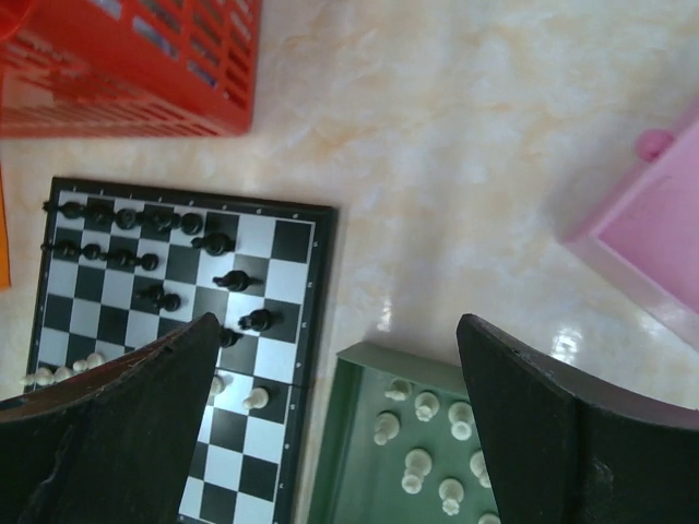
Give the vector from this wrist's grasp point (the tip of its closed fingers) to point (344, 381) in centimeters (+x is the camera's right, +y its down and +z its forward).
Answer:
(0.0, 6.4, 16.1)

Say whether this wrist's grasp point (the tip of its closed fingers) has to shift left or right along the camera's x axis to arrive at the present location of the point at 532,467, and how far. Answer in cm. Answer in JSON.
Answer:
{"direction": "right", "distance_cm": 4.3}

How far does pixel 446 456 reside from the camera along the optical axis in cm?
31.8

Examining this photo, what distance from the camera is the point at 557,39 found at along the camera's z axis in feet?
1.007

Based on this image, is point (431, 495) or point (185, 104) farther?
point (431, 495)

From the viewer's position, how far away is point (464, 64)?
0.323m

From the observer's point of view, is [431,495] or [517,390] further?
[431,495]

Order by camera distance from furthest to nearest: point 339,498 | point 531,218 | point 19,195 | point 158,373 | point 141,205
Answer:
point 19,195 → point 141,205 → point 339,498 → point 531,218 → point 158,373

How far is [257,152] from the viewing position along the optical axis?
0.365 meters

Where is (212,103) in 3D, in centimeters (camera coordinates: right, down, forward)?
(-9.4, -11.2, 29.2)

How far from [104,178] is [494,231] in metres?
0.357

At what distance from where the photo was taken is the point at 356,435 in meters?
0.335

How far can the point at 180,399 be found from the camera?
0.113m

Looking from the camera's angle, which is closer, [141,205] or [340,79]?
[340,79]

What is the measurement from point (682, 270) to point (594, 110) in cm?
12.4

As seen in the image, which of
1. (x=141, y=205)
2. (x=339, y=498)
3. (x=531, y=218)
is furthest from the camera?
(x=141, y=205)

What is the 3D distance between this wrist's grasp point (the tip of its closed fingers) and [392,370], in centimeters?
13.4

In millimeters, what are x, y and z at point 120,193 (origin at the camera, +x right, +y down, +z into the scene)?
(-204, -64, 380)

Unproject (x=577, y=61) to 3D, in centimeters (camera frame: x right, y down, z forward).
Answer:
(16.3, -14.6, 30.3)

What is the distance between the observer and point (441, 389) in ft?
0.836

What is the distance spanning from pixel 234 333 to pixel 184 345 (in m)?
0.239

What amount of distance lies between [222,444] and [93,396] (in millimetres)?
303

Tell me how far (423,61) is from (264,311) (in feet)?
0.759

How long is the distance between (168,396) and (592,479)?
0.092 m

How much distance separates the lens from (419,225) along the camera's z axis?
0.329 metres

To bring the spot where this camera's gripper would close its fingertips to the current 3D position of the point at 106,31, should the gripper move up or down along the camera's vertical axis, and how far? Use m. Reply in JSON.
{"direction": "up", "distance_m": 0.125}

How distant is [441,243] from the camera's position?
32.4 cm
